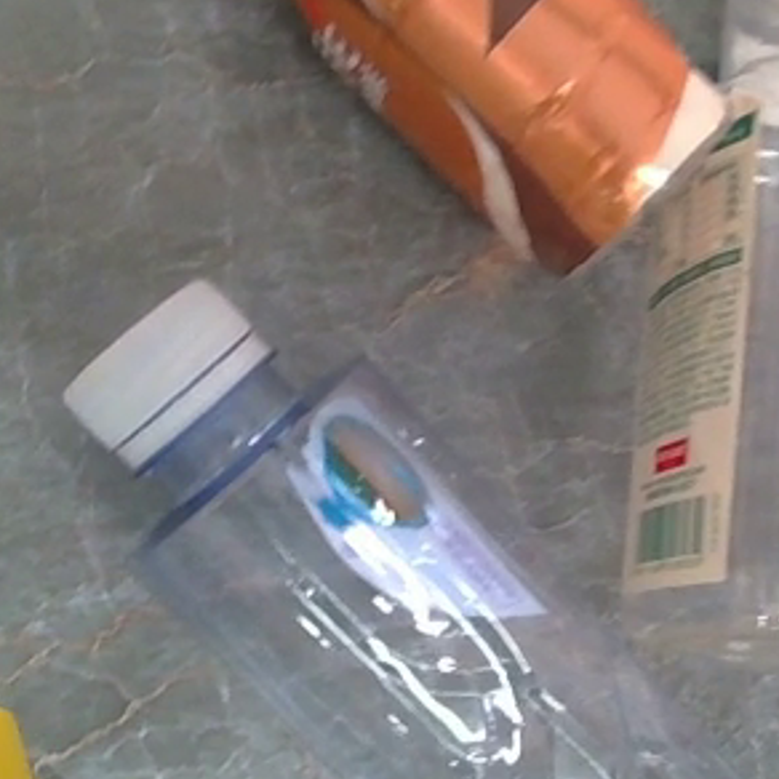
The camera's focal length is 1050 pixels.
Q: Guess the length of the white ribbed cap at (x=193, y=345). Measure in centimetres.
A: 3.1 centimeters
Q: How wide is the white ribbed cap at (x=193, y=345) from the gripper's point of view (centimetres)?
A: 1.8 centimeters
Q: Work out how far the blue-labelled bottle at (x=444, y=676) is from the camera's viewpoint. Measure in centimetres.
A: 17.6 centimeters
